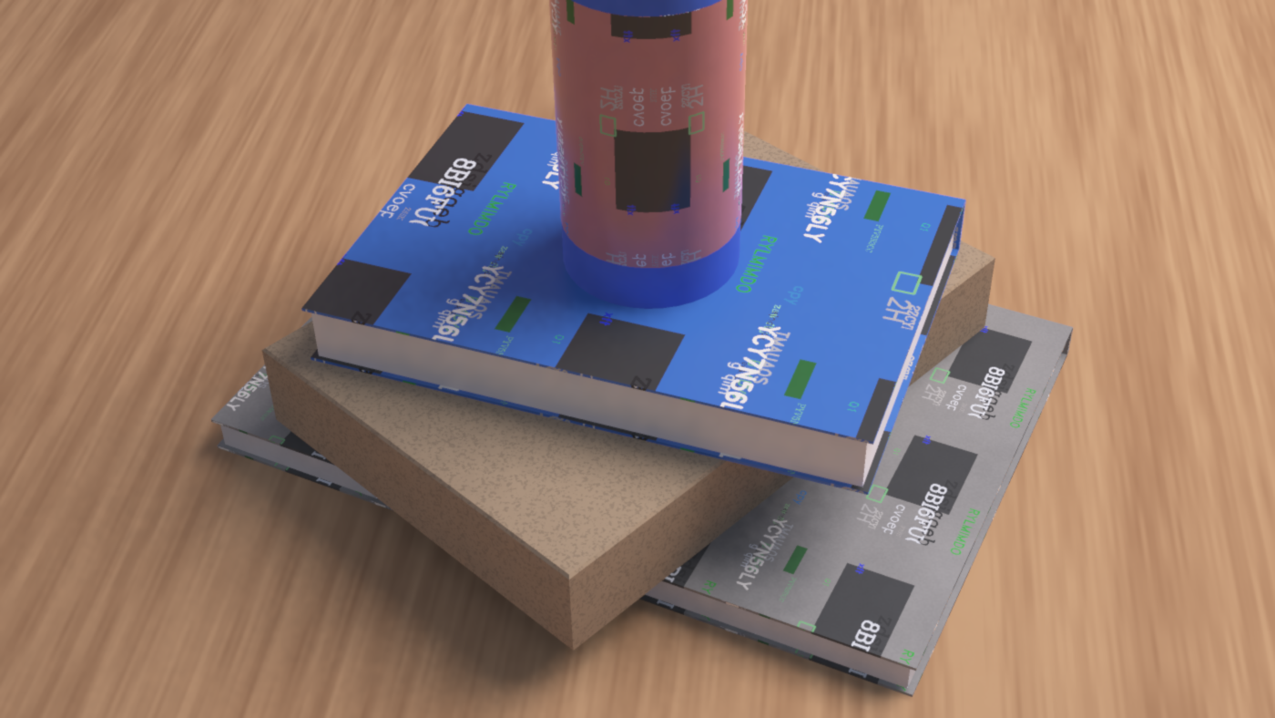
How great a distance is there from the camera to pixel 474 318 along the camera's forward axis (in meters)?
0.498

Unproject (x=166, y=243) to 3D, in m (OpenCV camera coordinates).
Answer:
(-0.173, -0.042, 0.631)

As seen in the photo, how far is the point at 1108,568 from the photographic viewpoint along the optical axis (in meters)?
0.505

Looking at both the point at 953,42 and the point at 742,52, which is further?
the point at 953,42

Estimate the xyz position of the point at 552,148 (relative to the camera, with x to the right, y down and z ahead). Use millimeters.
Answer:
(-28, -69, 563)

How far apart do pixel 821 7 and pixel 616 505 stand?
0.357m

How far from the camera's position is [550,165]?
55.6 cm

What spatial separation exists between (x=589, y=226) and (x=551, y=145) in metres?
0.084

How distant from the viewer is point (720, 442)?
0.479 metres

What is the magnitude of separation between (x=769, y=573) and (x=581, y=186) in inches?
4.78

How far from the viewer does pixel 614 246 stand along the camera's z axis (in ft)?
1.599

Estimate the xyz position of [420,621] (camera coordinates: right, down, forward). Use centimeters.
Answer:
(-6.2, 7.5, 49.3)

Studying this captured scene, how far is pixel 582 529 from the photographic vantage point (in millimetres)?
461

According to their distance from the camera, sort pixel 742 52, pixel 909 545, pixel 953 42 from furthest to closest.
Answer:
pixel 953 42 > pixel 909 545 > pixel 742 52

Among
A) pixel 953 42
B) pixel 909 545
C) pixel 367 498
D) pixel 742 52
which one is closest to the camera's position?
pixel 742 52

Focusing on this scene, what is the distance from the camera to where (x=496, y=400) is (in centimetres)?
49.9

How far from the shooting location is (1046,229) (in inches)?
24.81

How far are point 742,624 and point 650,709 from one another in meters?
0.038

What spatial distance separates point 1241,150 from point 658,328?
29.5 centimetres

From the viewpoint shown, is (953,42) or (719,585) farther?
(953,42)

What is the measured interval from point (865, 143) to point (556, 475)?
0.835ft

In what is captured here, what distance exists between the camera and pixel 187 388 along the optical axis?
570 millimetres
